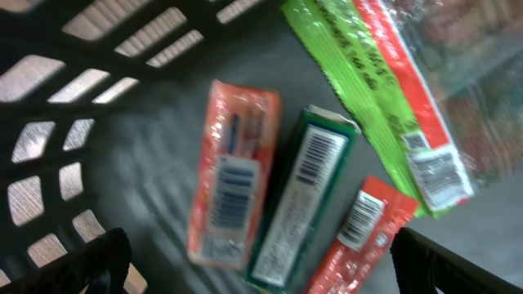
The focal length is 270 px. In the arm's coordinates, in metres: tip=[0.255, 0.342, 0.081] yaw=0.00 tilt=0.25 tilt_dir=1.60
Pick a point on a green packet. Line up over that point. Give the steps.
Green packet: at (325, 131)
Spot straight below the gripper: (260, 227)
Error right in the image ~ 0.028 m
Error up in the image ~ 0.035 m
Image right, in the arm's axes = (cos(yaw), sin(yaw)) = (cos(0.00), sin(0.00)) = (1.000, 0.000)
Image up, in the arm's axes = (-sin(yaw), cos(yaw)) = (0.000, 1.000)
Move = error right * image right + error up * image up = 0.028 * (1.000, 0.000) + 0.035 * (0.000, 1.000) = (0.028, 0.035) m
Goal = tip + move = (0.255, 0.342) + (0.028, 0.035) = (0.283, 0.377) m
Distance to move = sqrt(0.028**2 + 0.035**2) = 0.045 m
Lined up to begin with (within 0.02 m)? 0.045 >= 0.02, so no
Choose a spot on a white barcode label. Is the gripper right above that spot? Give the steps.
White barcode label: at (368, 208)
Spot straight below the gripper: (260, 227)
Error right in the image ~ 0.061 m
Error up in the image ~ -0.013 m (as if seen from straight overhead; perspective puts the point's pixel above the landing spot)
Image right, in the arm's axes = (cos(yaw), sin(yaw)) = (cos(0.00), sin(0.00)) = (1.000, 0.000)
Image up, in the arm's axes = (-sin(yaw), cos(yaw)) = (0.000, 1.000)
Move = error right * image right + error up * image up = 0.061 * (1.000, 0.000) + (-0.013) * (0.000, 1.000) = (0.061, -0.013) m
Goal = tip + move = (0.255, 0.342) + (0.061, -0.013) = (0.316, 0.329) m
Distance to move = sqrt(0.061**2 + (-0.013)**2) = 0.062 m
Lined up (within 0.02 m)? 0.062 >= 0.02, so no
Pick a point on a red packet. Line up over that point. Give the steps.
Red packet: at (384, 208)
Spot straight below the gripper: (260, 227)
Error right in the image ~ 0.070 m
Error up in the image ~ -0.013 m (as if seen from straight overhead; perspective puts the point's pixel above the landing spot)
Image right, in the arm's axes = (cos(yaw), sin(yaw)) = (cos(0.00), sin(0.00)) = (1.000, 0.000)
Image up, in the arm's axes = (-sin(yaw), cos(yaw)) = (0.000, 1.000)
Move = error right * image right + error up * image up = 0.070 * (1.000, 0.000) + (-0.013) * (0.000, 1.000) = (0.070, -0.013) m
Goal = tip + move = (0.255, 0.342) + (0.070, -0.013) = (0.325, 0.329) m
Distance to move = sqrt(0.070**2 + (-0.013)**2) = 0.071 m
Lined up to begin with (within 0.02 m)? 0.071 >= 0.02, so no
